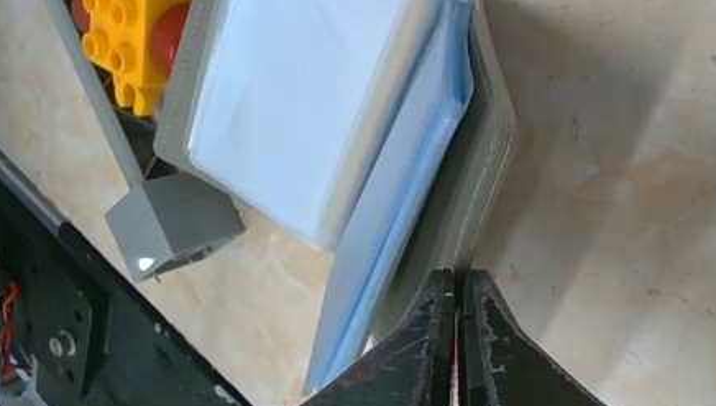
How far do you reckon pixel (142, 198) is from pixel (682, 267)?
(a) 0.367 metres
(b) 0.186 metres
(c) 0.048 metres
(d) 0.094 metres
b
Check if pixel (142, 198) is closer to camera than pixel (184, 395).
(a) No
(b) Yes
b
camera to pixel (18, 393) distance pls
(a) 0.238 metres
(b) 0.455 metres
b
